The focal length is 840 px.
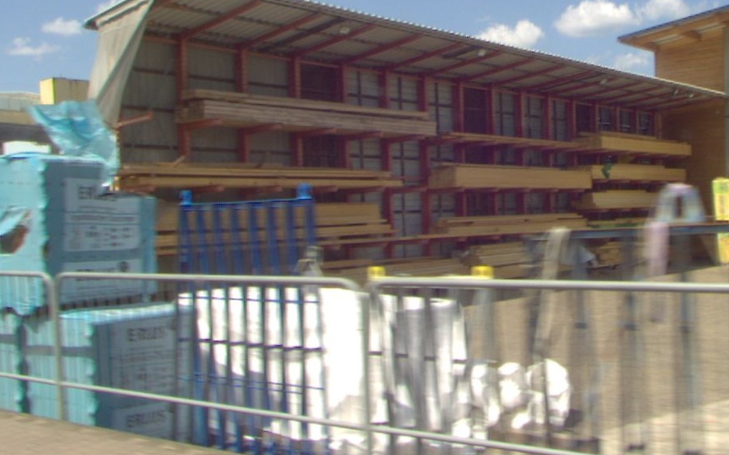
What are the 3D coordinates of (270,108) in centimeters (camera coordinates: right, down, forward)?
(-184, -228, 1715)

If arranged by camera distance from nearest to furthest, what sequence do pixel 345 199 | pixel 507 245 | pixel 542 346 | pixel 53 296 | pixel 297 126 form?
pixel 542 346 → pixel 53 296 → pixel 297 126 → pixel 345 199 → pixel 507 245

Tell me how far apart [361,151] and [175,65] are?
17.0 feet

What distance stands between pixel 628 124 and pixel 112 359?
25739mm

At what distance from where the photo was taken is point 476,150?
77.6 ft

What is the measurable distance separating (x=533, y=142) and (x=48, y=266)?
18322 mm

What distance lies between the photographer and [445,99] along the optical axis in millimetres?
22715

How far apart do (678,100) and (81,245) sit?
2514 cm

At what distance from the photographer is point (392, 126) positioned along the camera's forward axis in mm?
19536

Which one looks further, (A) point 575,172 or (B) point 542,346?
(A) point 575,172

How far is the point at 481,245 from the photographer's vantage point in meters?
22.4

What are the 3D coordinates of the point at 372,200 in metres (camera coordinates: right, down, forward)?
(0.22, -0.64, 20.85)

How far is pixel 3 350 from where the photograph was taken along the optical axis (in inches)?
302

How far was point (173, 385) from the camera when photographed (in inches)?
293

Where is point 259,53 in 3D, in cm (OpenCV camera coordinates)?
(-220, -358, 1838)

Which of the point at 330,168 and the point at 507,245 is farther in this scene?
the point at 507,245

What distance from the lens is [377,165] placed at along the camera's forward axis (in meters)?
21.0

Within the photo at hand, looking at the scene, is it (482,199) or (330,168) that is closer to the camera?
(330,168)

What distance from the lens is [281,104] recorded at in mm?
17356

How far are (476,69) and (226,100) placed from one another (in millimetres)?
8009

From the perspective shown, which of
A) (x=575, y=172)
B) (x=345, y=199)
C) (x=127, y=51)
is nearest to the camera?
(x=127, y=51)

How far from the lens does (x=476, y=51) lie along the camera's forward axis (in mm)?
19943

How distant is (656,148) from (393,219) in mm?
11896
